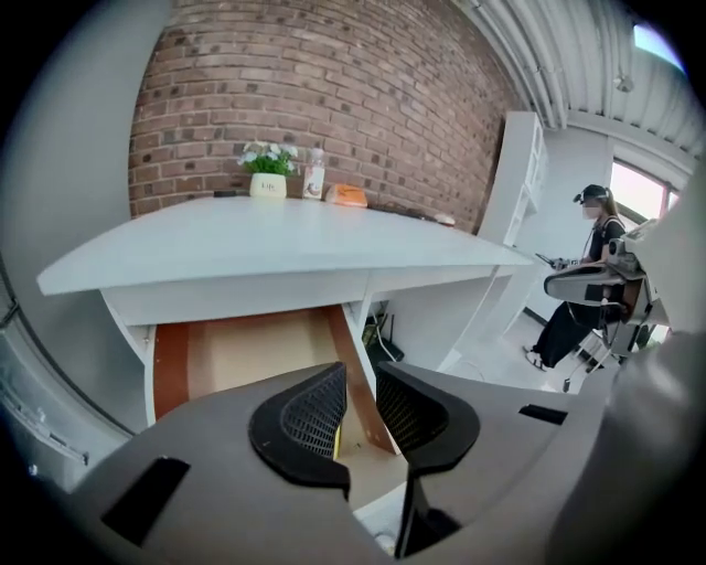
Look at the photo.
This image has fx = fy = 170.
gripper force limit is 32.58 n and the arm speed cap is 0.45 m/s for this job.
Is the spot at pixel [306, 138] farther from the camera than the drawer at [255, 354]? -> yes
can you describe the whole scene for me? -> a gripper reaches towards a white desk with its drawer pulled open, and a potted plant, a bottle and an orange item sit on top. behind the desk is a brick wall. off to the right, a person in dark clothes and a cap is sitting near a window.
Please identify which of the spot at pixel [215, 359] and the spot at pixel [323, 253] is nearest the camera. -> the spot at pixel [323, 253]
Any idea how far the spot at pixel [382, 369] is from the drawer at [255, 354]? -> 0.258m
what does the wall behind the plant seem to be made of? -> it looks like reddish-brown brick.
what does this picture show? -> a robot gripper with black ridged fingers is in front of a white desk with an open drawer, next to a brick wall.
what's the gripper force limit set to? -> it's set to 32.58 n.
